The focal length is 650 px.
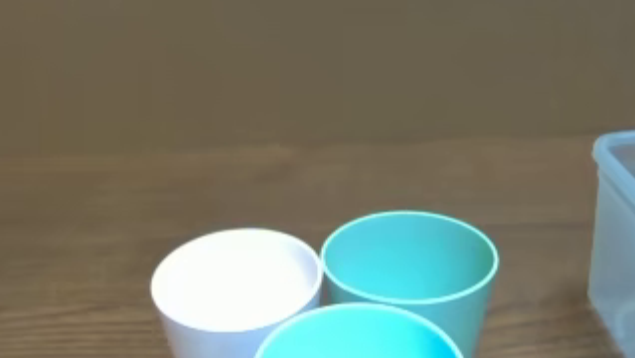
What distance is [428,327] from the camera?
24.6 centimetres

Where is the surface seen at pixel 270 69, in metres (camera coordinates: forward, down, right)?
(0.593, -0.098, -0.043)

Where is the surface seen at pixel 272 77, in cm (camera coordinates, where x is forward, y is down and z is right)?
(59.6, -9.1, -4.2)

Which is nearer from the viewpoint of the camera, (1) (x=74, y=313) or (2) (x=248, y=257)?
(2) (x=248, y=257)

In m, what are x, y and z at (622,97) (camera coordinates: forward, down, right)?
(0.599, -0.072, 0.271)

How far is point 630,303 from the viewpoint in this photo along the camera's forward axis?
333mm

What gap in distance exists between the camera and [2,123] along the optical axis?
621 mm

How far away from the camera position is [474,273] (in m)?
0.302

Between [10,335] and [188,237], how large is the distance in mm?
144

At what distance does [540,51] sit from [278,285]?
0.386 meters

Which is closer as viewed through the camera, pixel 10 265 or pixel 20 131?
pixel 10 265

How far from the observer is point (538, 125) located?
2.013ft

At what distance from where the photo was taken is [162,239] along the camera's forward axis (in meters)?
0.477

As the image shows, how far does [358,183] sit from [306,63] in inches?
4.86

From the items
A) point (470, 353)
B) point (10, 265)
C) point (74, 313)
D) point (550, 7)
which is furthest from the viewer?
point (550, 7)

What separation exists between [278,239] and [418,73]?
1.080 feet

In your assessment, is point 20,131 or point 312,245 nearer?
point 312,245

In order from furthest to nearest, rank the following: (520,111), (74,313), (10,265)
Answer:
(520,111), (10,265), (74,313)

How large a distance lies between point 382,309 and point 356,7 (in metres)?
0.369

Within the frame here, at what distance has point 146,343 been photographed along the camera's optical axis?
0.370 metres

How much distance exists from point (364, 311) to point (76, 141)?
46.0 cm

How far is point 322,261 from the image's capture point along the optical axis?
0.283 metres

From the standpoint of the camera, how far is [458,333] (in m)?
0.274
